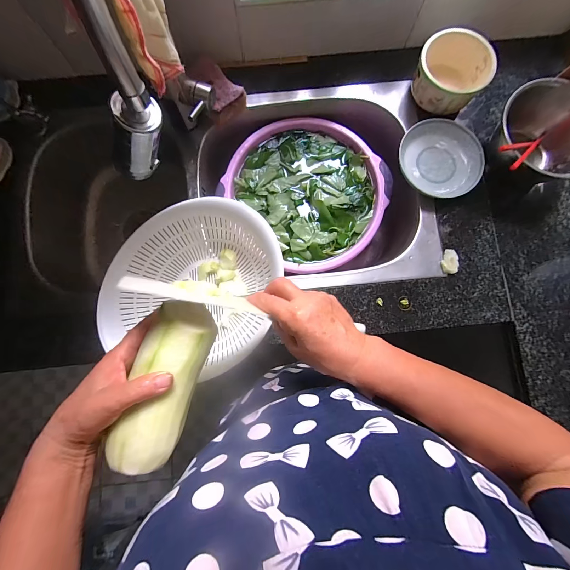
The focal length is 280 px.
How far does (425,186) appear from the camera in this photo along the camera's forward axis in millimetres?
522

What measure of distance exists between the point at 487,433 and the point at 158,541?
11.15 inches

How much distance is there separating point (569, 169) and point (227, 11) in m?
0.66

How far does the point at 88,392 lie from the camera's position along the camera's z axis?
274 mm

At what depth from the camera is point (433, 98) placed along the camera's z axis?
0.52 meters

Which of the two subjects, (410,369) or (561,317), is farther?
(561,317)

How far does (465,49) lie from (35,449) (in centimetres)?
85.3

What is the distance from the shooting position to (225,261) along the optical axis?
493mm

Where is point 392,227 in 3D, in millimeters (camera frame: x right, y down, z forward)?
(242, -129, 636)

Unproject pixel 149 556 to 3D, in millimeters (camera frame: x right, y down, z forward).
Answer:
(-89, 179, 186)

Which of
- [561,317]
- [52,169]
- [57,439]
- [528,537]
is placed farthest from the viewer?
[52,169]

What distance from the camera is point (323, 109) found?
1.935 feet

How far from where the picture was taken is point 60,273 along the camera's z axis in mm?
603

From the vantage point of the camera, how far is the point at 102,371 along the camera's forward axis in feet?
0.94

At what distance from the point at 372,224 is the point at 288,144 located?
250mm

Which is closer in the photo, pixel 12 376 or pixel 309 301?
pixel 309 301

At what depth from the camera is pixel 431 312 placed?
499 mm

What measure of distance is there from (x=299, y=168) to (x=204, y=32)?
284mm

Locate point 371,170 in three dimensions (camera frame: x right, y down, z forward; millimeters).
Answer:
(179, -238, 586)

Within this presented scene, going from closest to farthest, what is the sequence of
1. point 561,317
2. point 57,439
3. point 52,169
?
point 57,439
point 561,317
point 52,169

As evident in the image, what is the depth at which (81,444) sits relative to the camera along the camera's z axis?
10.87 inches

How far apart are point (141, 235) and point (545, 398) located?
0.72 m

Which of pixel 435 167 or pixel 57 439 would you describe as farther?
pixel 435 167
